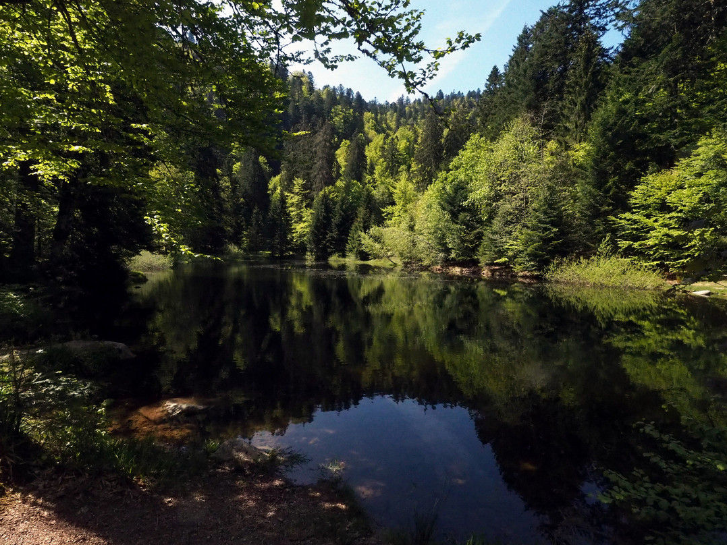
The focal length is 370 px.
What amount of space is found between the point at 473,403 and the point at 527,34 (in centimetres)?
5670

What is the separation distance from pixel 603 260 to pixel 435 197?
18.6 meters

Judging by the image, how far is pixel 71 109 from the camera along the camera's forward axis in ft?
22.9

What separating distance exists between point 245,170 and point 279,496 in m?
78.5

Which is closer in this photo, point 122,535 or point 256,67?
point 122,535

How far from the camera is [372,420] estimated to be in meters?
7.64

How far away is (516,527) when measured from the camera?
4674 mm

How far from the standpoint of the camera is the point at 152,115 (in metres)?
6.16

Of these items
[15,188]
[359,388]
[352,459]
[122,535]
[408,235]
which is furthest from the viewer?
[408,235]

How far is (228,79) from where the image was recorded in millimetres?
6190

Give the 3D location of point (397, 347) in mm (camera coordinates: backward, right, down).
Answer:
(-12194, 1103, 2451)

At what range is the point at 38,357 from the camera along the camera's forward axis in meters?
7.68

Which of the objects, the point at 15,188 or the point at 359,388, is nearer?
the point at 359,388

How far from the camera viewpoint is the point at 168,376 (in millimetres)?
9271

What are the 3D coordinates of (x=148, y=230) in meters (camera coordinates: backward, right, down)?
(-18.78, -10.76, -2.12)

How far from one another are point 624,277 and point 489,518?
82.7 feet

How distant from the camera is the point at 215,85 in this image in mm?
6303

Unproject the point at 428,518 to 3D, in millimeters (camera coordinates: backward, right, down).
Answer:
(-4609, 808, 3029)

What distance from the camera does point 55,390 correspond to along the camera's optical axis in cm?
558

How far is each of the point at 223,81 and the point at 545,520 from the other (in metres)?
7.91

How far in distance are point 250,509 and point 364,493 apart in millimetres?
1670

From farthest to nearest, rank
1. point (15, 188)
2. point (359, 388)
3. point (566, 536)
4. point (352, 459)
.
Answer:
point (15, 188), point (359, 388), point (352, 459), point (566, 536)

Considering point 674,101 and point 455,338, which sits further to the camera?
point 674,101
